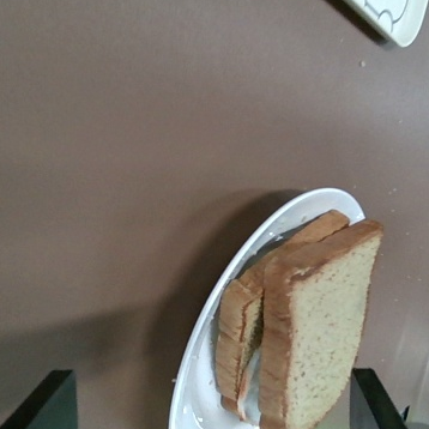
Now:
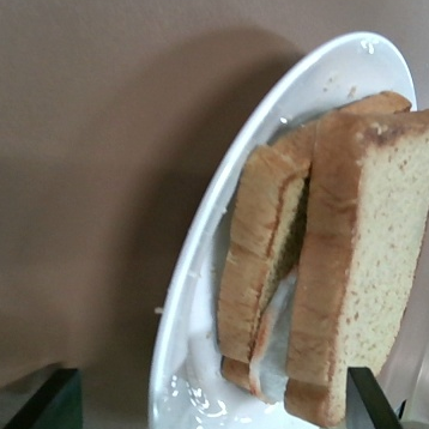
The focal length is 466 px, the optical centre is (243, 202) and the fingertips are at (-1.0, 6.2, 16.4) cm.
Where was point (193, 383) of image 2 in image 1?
[198, 414]
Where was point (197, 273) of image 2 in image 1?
[196, 356]
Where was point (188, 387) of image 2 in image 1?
[197, 417]
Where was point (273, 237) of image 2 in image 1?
[243, 332]
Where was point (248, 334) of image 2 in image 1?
[234, 385]
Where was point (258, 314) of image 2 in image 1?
[240, 372]
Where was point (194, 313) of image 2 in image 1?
[200, 372]
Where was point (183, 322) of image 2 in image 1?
[189, 385]
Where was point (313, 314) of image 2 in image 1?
[270, 376]
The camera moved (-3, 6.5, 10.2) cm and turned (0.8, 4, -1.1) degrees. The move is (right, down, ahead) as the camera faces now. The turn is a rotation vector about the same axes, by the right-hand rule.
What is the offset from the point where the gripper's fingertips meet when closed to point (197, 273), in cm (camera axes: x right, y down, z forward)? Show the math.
Same point in image 1: (196, 356)
Lens distortion: small
Corrected for the turn = (196, 356) rotated by (-0.8, -4, 1.1) degrees = (159, 364)
Disparity in y = 364 - 273 = 91 px
Pixels from centre = 364 - 202 = 162 px
Depth = (focal length * move down - pixels from centre * move ahead) / disparity = (466 * 6.5 - 162 * 10.2) / 91 = (3029 - 1652.4) / 91 = 1376.6 / 91 = 15.1 cm
Right of the camera = (x - centre x) * depth / focal length = (197 - 243) * 15.1 / 466 = -1.5 cm
Down from the camera = (y - centre y) * depth / focal length = (273 - 202) * 15.1 / 466 = 2.3 cm
Offset = (right, down, depth) - fingertips = (-1.5, 2.3, 15.1) - (-1.0, 6.2, 16.4) = (-0.5, -3.9, -1.3) cm
Would closing now pinch that exact spot? no
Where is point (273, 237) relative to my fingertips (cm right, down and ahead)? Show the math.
Same point in image 1: (243, 332)
Lens distortion: small
Corrected for the turn = (243, 332) rotated by (-0.8, -4, 1.1) degrees = (208, 339)
Disparity in y = 339 - 237 = 102 px
Pixels from centre = 339 - 202 = 137 px
Depth = (focal length * move down - pixels from centre * move ahead) / disparity = (466 * 6.5 - 137 * 10.2) / 102 = (3029 - 1397.4) / 102 = 1631.6 / 102 = 16.0 cm
Right of the camera = (x - centre x) * depth / focal length = (273 - 243) * 16.0 / 466 = 1.0 cm
Down from the camera = (y - centre y) * depth / focal length = (237 - 202) * 16.0 / 466 = 1.2 cm
Offset = (right, down, depth) - fingertips = (1.0, 1.2, 16.0) - (-1.0, 6.2, 16.4) = (2.0, -5.0, -0.4) cm
Would closing now pinch that exact spot? no
